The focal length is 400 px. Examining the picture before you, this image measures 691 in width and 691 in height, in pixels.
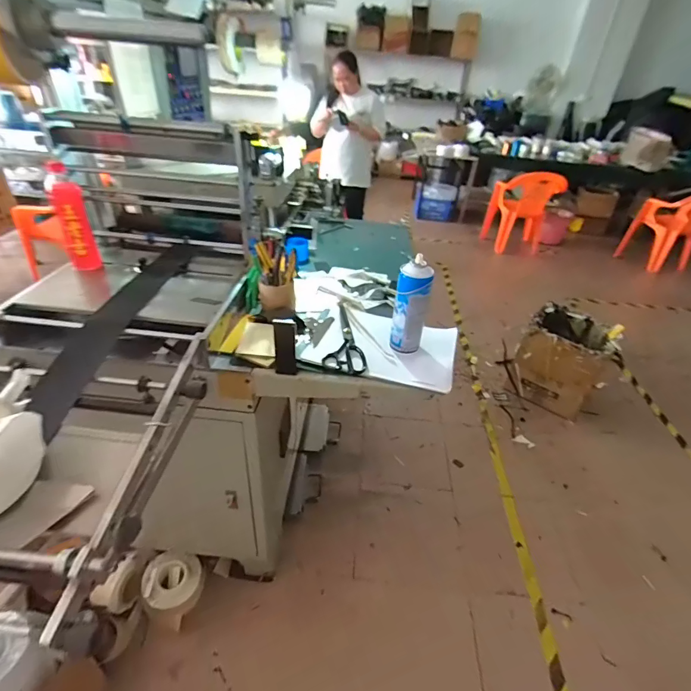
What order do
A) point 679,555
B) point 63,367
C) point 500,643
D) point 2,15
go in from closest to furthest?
1. point 2,15
2. point 63,367
3. point 500,643
4. point 679,555

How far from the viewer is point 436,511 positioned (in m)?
1.566

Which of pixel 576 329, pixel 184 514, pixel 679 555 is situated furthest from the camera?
pixel 576 329

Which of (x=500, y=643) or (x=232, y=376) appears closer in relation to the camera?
(x=232, y=376)

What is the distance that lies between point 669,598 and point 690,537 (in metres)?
0.294

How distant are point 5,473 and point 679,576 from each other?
187.8 centimetres

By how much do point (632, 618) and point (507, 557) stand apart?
0.395 meters

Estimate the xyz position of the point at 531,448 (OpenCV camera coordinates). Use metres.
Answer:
(0.856, 0.475, 1.829)

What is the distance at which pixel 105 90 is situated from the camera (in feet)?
3.617

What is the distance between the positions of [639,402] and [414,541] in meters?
1.503

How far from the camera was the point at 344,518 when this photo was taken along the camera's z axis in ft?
4.974

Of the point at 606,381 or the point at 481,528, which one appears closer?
the point at 481,528

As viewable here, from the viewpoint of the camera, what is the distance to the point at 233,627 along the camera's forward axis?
1216 millimetres

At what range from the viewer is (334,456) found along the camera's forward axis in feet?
5.711

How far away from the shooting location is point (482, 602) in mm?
1302

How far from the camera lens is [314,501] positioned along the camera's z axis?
1546mm

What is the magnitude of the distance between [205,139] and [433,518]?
1463 millimetres

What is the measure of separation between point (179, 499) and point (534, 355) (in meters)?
1.693

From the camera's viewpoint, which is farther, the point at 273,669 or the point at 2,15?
the point at 273,669

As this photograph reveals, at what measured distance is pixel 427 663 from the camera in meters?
1.164

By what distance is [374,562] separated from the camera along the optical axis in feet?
4.565

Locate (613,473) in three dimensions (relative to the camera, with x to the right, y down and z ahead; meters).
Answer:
(1.152, 0.553, 1.711)

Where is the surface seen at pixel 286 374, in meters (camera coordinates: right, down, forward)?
(-0.114, 0.057, 0.767)
